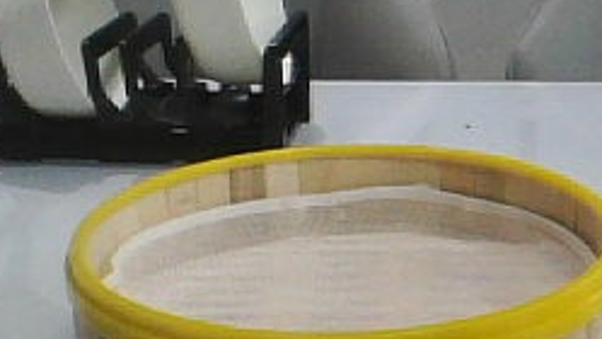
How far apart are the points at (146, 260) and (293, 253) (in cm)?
7.1
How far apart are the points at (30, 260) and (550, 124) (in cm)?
39.0
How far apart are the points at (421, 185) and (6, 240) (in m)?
0.246
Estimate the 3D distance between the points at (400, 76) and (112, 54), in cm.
25.5
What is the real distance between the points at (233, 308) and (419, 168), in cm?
12.7
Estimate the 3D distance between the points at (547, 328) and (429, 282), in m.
0.124
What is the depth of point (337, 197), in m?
0.577
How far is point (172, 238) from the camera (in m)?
0.534
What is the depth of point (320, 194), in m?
0.576
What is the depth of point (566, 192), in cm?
52.2
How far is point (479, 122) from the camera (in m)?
0.879
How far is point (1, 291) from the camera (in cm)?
59.1
